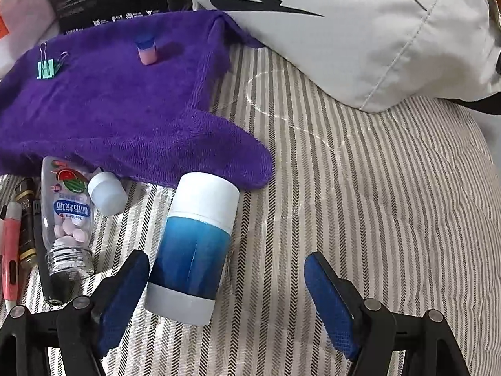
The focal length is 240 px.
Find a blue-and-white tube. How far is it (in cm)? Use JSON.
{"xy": [195, 245], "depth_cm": 10.9}
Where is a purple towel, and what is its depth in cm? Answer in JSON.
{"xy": [112, 112], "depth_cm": 19.1}
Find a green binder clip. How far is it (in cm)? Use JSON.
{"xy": [46, 68], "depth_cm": 22.6}
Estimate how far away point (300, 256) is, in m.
0.137
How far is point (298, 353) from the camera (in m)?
0.110
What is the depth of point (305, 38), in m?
0.167
